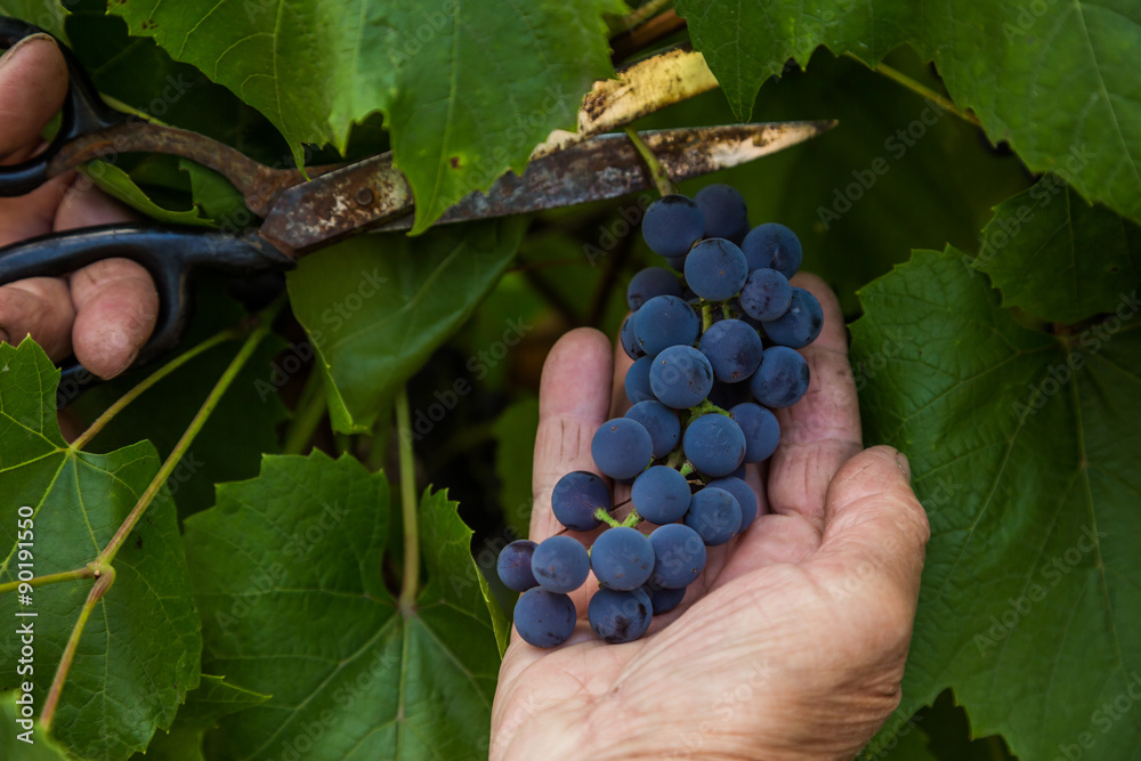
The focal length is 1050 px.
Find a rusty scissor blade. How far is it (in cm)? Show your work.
Location: (520, 193)
Edge pixels: (265, 225), (831, 124)
Span in the image = sqrt((831 - 265)**2 + (225 - 124)**2) = 575 px
Actual span ~ 16.8 cm
Depth = focal length * actual span / span in the image = 1050 * 16.8 / 575 = 30.7 cm
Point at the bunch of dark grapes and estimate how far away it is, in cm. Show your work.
Location: (676, 421)
Edge pixels: (559, 644), (761, 226)
Span in the image = sqrt((761 - 559)**2 + (644 - 226)**2) = 464 px
Actual span ~ 12.0 cm
Depth = focal length * actual span / span in the image = 1050 * 12.0 / 464 = 27.2 cm
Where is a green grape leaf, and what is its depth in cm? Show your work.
Location: (393, 306)
Edge pixels: (322, 363), (516, 217)
Span in the image = sqrt((516 - 322)**2 + (363 - 217)**2) = 243 px
Actual span ~ 7.6 cm
Depth = focal length * actual span / span in the image = 1050 * 7.6 / 243 = 32.8 cm
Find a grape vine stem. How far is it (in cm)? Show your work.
Location: (143, 503)
Edge pixels: (40, 719), (280, 301)
Span in the image = sqrt((280 - 40)**2 + (719 - 301)**2) = 482 px
Actual span ~ 13.2 cm
Depth = focal length * actual span / span in the image = 1050 * 13.2 / 482 = 28.8 cm
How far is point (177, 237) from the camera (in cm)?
30.6
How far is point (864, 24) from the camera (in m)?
0.273
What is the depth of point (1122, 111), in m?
0.257
